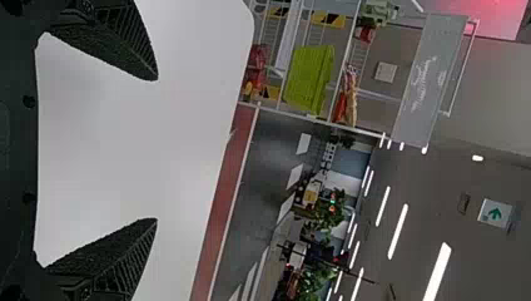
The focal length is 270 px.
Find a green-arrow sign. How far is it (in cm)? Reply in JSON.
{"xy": [495, 213], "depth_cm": 254.4}
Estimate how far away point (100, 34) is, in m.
0.131
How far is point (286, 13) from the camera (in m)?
2.089
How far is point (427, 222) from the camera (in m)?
4.483
